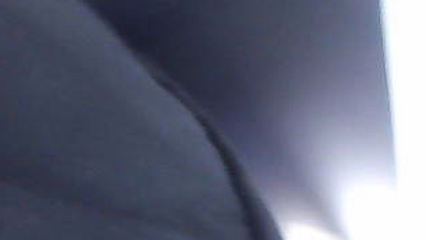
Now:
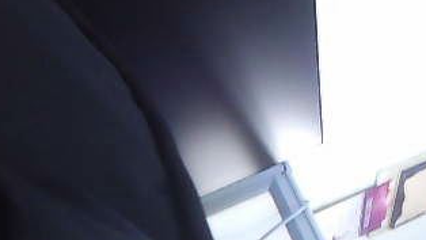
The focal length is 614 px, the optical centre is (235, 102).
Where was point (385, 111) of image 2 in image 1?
out of view
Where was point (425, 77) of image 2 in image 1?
out of view
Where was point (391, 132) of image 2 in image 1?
out of view
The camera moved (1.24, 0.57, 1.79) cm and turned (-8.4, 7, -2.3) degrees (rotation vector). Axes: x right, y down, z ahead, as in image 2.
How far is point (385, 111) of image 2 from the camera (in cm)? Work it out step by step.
Match in image 1: out of view, so can't triangulate
Estimated depth ≈ 113.4 cm
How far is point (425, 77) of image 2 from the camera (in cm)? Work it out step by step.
Match in image 1: out of view, so can't triangulate
Estimated depth ≈ 109.5 cm
